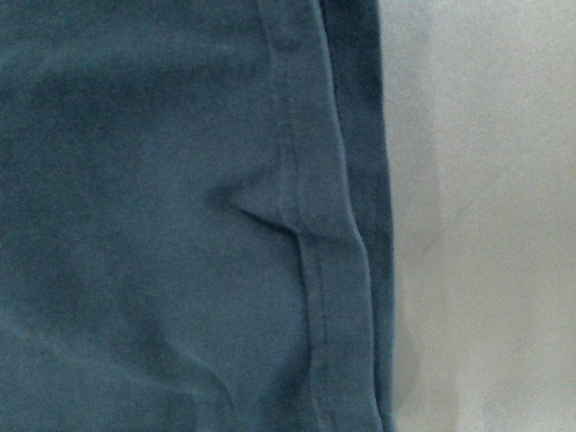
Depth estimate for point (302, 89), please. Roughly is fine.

Around 5 inches.

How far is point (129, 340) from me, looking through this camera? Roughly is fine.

Around 6 inches.

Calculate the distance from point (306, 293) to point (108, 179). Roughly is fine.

Around 3 inches.

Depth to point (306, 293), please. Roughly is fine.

Around 5 inches.

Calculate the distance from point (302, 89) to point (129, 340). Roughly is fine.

Around 4 inches.

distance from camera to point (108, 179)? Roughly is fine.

Around 6 inches.

